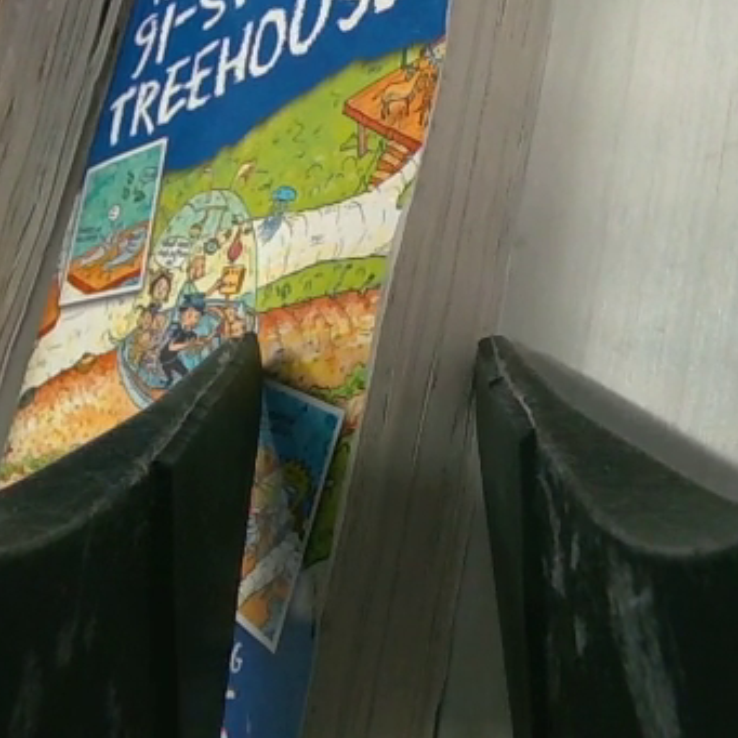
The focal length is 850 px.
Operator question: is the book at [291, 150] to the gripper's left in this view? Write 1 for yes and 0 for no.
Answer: 1
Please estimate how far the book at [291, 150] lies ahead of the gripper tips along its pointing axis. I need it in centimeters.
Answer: 4.0cm
